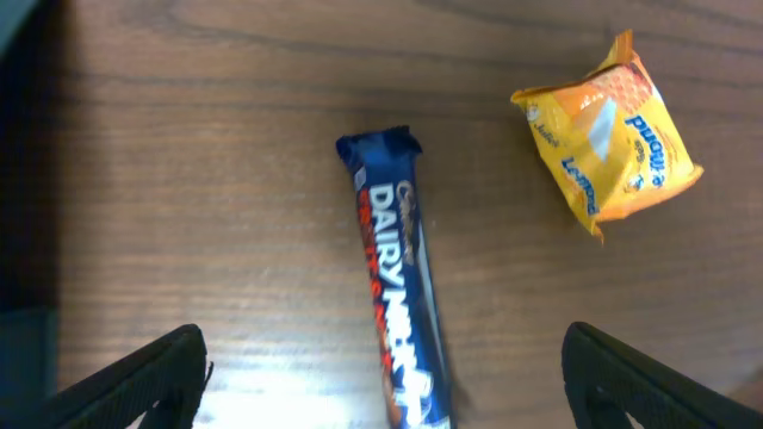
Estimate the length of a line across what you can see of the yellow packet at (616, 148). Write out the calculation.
True size ≈ 6.2 cm
Endpoints: (579, 81), (648, 205)
Apparent size = √((648 - 579)² + (205 - 81)²) = 142 px
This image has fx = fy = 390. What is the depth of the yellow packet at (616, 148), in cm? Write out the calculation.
Distance = focal length × true size / apparent size = 390 × 6.2 / 142 = 17.0 cm
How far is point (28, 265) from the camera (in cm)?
17.8
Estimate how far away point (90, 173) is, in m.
0.181
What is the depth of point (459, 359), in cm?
17.9
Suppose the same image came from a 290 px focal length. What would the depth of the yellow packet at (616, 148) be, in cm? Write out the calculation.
Distance = focal length × true size / apparent size = 290 × 6.2 / 142 = 12.7 cm
